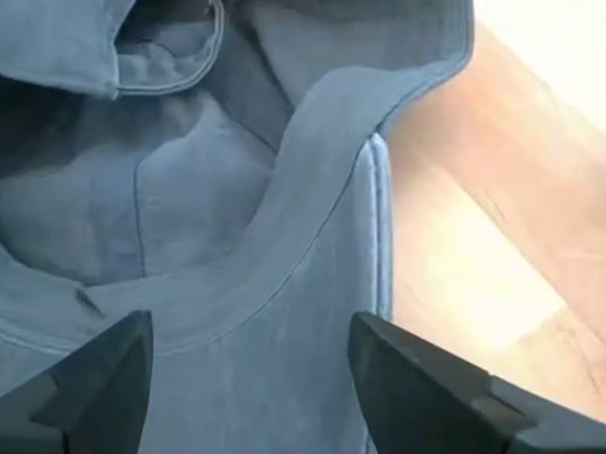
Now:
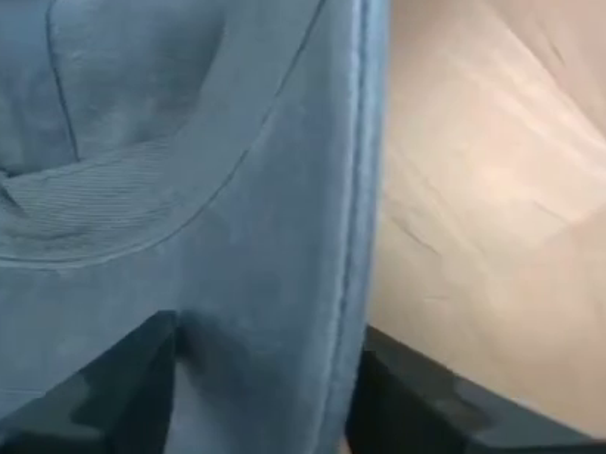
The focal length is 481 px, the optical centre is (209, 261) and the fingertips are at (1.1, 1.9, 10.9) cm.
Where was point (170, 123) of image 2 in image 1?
[218, 251]
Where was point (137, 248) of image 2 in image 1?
[194, 346]
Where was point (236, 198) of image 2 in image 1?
[281, 309]
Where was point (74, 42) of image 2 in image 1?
[152, 190]
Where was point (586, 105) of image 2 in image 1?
[524, 250]
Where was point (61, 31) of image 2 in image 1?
[142, 183]
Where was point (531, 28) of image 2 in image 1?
[480, 194]
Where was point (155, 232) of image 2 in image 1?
[209, 333]
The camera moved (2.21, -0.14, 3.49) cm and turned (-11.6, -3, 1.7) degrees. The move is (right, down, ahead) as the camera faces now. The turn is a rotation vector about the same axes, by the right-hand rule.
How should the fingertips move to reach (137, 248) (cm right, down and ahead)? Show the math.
Match in image 1: (194, 346)
Lens distortion: small
Corrected for the turn = (194, 346) rotated by (11.6, 3, -1.7) degrees = (220, 248)
Disparity in x = 220 − 137 = 83 px
Pixels from centre = 220 − 209 = 11 px
Depth = (focal length × move right − pixels from centre × move ahead) ÷ disparity = (481 × 2.21 − 11 × 3.49) ÷ 83 = (1063.01 − 38.39) ÷ 83 = 1024.62 ÷ 83 = 12.3 cm
Right of the camera = (x − centre x) × depth ÷ focal length = (137 − 209) × 12.3 ÷ 481 = -1.8 cm
Down from the camera = (y − centre y) × depth ÷ focal length = (248 − 261) × 12.3 ÷ 481 = -0.3 cm
From the fingertips = (right, down, depth) − fingertips = (-1.8, -0.3, 12.3) − (1.1, 1.9, 10.9) = (-2.9, -2.2, 1.4) cm
Would the fingertips close on that exact spot? no
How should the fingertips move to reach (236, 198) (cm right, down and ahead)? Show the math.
Match in image 1: (281, 309)
Lens distortion: small
Corrected for the turn = (281, 309) rotated by (11.6, 3, -1.7) degrees = (307, 209)
Disparity in x = 307 − 236 = 71 px
Pixels from centre = 307 − 209 = 98 px
Depth = (focal length × move right − pixels from centre × move ahead) ÷ disparity = (481 × 2.21 − 98 × 3.49) ÷ 71 = (1063.01 − 342.02) ÷ 71 = 720.99 ÷ 71 = 10.2 cm
Right of the camera = (x − centre x) × depth ÷ focal length = (236 − 209) × 10.2 ÷ 481 = 0.6 cm
Down from the camera = (y − centre y) × depth ÷ focal length = (198 − 261) × 10.2 ÷ 481 = -1.3 cm
From the fingertips = (right, down, depth) − fingertips = (0.6, -1.3, 10.2) − (1.1, 1.9, 10.9) = (-0.5, -3.2, -0.7) cm
Would the fingertips close on that exact spot? no
